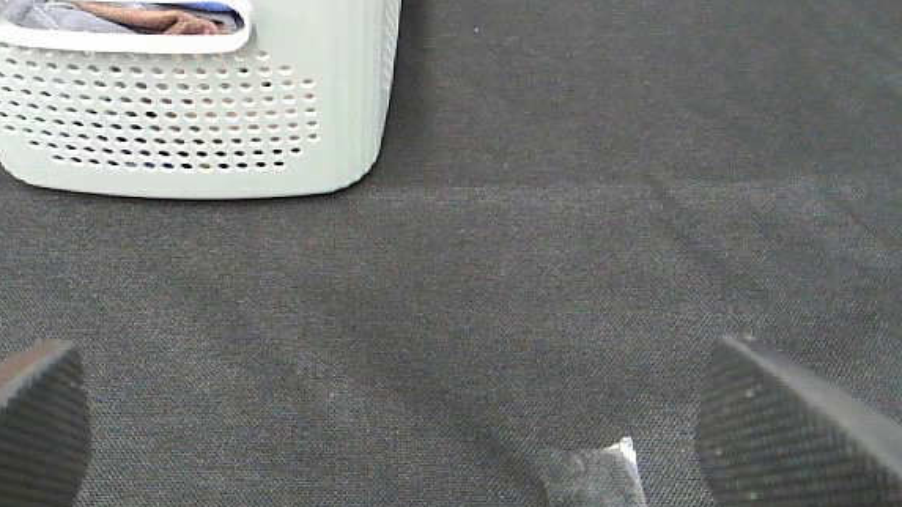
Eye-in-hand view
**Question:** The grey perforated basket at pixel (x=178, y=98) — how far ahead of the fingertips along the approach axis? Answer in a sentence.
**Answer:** The forward offset of the grey perforated basket at pixel (x=178, y=98) from the gripper's fingertips along the approach axis is 0.274 m.

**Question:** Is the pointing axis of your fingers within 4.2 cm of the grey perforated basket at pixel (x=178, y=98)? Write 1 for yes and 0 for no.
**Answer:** 0

